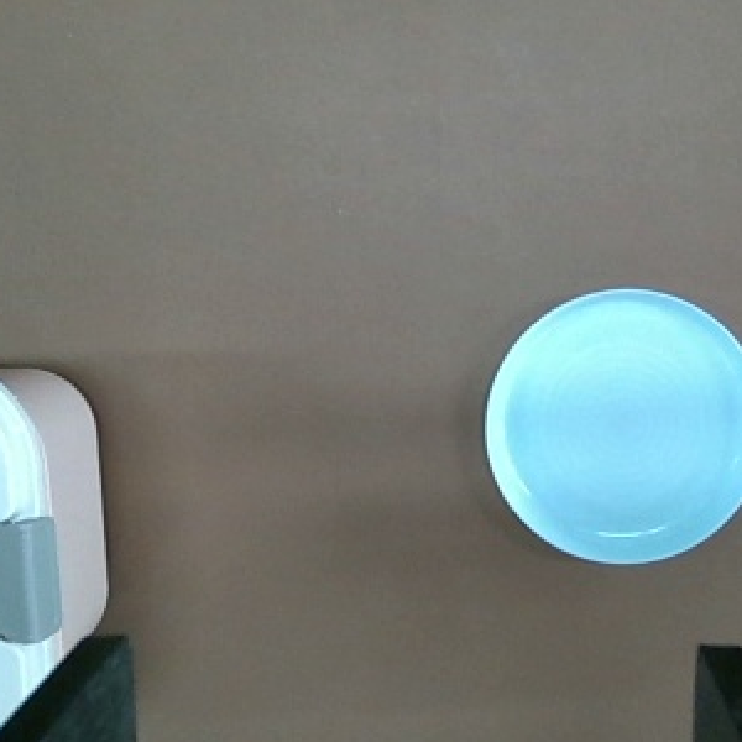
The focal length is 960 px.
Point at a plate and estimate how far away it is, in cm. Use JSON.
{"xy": [624, 411], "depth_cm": 64.2}
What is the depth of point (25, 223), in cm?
64.5
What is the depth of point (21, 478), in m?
0.504
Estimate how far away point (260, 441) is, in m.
0.657
